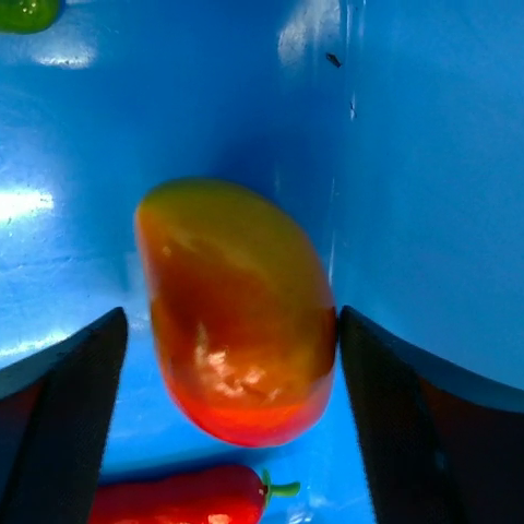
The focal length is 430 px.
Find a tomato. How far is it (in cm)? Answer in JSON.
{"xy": [223, 251], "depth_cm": 11.7}
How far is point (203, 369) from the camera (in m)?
0.120
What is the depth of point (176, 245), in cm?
12.0
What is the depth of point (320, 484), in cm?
26.4
